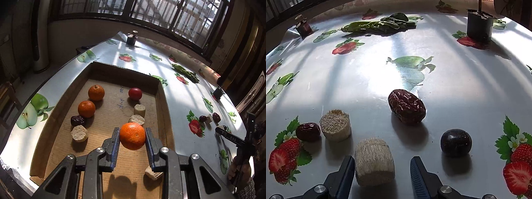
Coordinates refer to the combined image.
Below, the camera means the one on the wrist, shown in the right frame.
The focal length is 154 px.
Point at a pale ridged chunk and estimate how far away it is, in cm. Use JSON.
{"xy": [374, 165], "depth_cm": 9.9}
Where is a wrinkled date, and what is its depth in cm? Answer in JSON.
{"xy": [406, 107], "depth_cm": 13.9}
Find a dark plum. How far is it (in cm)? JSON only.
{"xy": [456, 142], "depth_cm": 11.3}
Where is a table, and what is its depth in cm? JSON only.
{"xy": [459, 86], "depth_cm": 17.1}
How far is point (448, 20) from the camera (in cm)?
32.7
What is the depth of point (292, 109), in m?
0.210
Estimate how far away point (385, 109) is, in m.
0.171
